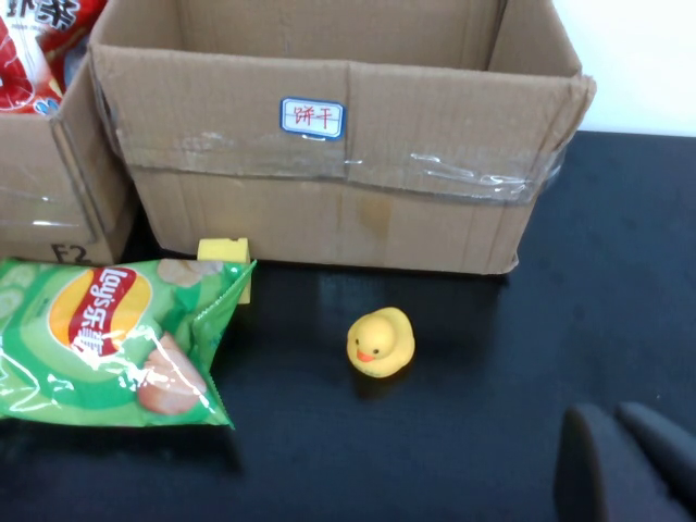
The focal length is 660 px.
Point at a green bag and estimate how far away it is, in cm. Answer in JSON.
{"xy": [107, 347], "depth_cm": 39.6}
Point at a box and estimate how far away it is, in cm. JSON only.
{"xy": [375, 133], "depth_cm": 40.1}
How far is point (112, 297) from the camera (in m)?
0.41
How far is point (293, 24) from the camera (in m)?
0.55
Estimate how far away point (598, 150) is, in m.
0.62
